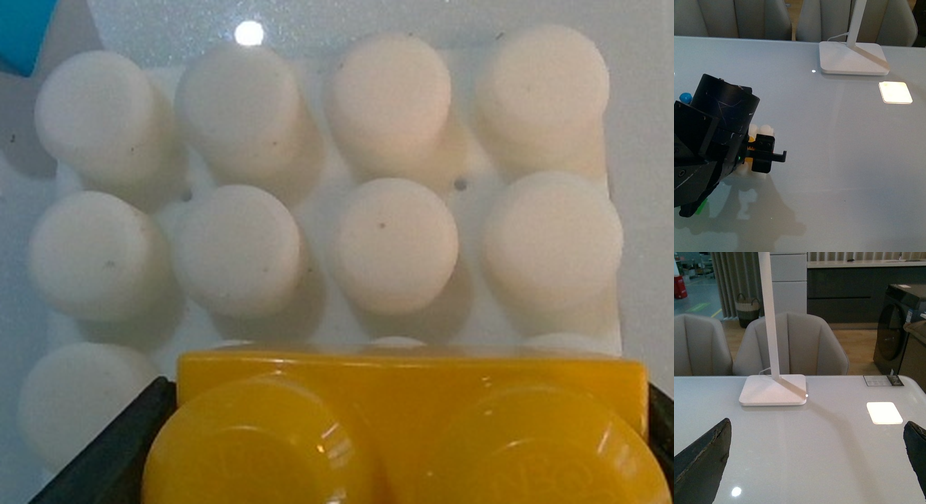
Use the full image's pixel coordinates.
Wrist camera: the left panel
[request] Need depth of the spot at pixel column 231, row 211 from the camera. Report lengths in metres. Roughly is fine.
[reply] Its depth is about 0.14 m.
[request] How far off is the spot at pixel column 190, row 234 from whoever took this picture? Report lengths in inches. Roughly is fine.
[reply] Around 6 in.
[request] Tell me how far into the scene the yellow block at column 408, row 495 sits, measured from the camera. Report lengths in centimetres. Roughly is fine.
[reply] Estimated at 8 cm.
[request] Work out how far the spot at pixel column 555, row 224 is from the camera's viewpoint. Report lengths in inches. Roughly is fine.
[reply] 5 in or so.
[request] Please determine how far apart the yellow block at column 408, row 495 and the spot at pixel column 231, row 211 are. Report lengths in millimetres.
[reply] I'd say 77 mm.
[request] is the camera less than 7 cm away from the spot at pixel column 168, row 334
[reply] No
